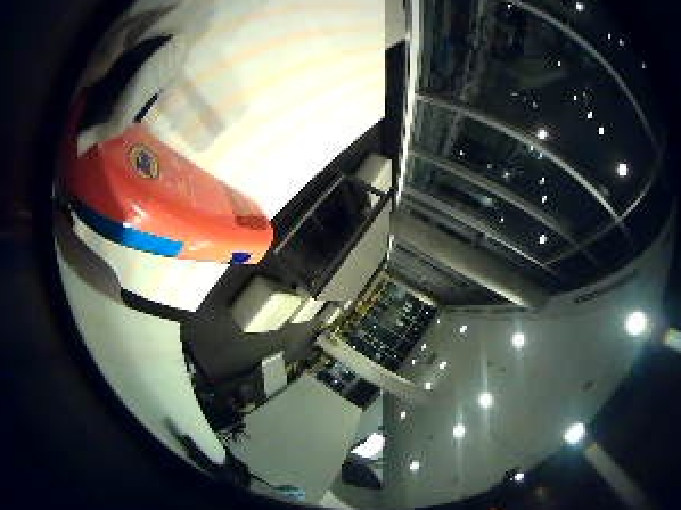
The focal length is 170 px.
depth of the point at (269, 292)
(Unit: centimeters) Roughly is fine. Just the number.
145
depth of the point at (294, 315)
(Unit: centimeters) Roughly is fine. Just the number.
225
depth of the point at (411, 117)
(Unit: centimeters) Roughly is fine. Just the number.
139
